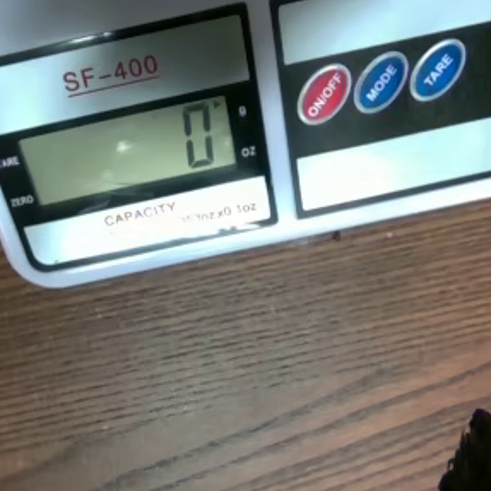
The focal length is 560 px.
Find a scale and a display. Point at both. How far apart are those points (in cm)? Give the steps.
Scale: at (216, 106), depth ≈ 13.7 cm
Display: at (166, 144), depth ≈ 14.1 cm
Difference across the image ≈ 1.5 cm
Depth difference = 14.1 − 13.7 = 0.4 cm
Straight-line distance = √(difference across the image² + depth difference²) = √(1.5² + 0.4²) = 1.6 cm
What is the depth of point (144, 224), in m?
0.150
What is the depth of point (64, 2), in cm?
12.5
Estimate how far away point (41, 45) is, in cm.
12.8
